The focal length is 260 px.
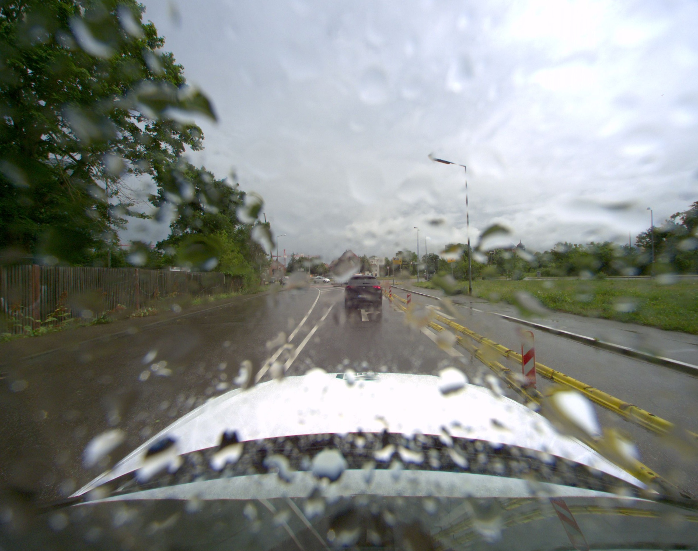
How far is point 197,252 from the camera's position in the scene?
26494 mm

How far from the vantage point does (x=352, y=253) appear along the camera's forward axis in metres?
42.4

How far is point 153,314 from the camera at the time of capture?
1147 centimetres

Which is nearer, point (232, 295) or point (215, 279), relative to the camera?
point (215, 279)

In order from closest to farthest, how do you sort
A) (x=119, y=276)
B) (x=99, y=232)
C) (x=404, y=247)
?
1. (x=119, y=276)
2. (x=99, y=232)
3. (x=404, y=247)

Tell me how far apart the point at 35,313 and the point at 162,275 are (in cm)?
605

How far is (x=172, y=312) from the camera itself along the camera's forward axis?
41.0ft

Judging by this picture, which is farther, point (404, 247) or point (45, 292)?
point (404, 247)

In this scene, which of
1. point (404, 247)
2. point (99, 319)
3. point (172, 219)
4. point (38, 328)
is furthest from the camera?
point (404, 247)

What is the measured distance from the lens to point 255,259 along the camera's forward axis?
112ft

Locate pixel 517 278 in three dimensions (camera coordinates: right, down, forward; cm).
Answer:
(2464, 68, 3927)

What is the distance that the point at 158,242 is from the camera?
30511mm

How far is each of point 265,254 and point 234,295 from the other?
19289 mm

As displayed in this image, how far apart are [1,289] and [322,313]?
900 centimetres

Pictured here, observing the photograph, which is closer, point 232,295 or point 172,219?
point 232,295

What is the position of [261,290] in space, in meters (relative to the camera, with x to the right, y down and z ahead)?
(-10.59, 1.93, 30.04)

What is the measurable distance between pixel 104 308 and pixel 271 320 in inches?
268

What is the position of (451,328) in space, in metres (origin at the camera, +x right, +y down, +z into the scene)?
(2.67, 1.47, 7.12)

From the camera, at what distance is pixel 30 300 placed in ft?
25.1

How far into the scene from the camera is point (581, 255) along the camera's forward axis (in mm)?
62070

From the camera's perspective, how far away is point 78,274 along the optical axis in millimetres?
9162

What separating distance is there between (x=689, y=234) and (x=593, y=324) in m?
44.3

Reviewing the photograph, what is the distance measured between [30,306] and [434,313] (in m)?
12.7
